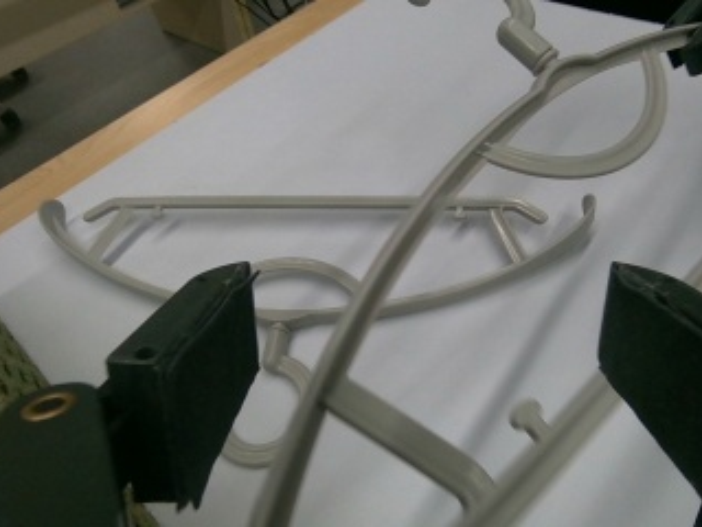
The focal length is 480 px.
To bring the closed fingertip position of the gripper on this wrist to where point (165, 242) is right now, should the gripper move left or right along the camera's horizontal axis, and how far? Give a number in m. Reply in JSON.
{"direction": "left", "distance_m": 0.158}

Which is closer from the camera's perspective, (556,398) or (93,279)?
(556,398)

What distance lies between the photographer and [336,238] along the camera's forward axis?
35.4cm

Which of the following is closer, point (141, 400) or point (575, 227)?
point (141, 400)

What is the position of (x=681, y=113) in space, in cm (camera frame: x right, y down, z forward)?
(28.1, -12.8, 38.5)

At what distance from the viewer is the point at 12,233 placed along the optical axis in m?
0.404

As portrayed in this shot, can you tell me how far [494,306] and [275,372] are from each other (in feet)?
0.467

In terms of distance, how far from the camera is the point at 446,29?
523mm

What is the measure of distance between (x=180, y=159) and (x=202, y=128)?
0.046 meters

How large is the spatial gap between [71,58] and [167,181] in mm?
1956

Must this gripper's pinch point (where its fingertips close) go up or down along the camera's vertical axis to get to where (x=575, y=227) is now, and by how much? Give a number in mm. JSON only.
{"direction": "up", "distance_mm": 32}

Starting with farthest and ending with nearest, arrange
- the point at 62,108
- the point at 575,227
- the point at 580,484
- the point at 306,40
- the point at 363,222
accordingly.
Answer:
the point at 62,108 → the point at 306,40 → the point at 363,222 → the point at 575,227 → the point at 580,484

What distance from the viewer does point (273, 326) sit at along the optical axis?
11.98 inches

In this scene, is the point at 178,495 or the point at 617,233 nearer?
the point at 178,495

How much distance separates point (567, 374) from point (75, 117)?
6.068ft

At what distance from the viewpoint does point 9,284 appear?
36.9 cm

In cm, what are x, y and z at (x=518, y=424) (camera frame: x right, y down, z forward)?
(9.0, 8.6, 24.9)

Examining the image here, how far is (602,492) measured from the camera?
0.225 meters

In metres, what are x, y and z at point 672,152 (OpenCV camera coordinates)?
(0.254, -0.088, 0.358)

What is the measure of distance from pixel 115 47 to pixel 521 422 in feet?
7.288

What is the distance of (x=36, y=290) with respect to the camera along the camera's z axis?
36.1 cm

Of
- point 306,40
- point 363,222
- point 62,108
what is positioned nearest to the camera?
point 363,222

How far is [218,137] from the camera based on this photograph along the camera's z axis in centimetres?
45.1

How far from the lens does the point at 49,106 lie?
1735 millimetres

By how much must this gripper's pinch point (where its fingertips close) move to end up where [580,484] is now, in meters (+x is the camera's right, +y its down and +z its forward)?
(0.097, 0.102, 0.116)

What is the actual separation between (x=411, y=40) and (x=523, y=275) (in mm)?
331

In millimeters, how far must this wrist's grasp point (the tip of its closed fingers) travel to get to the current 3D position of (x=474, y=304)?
200
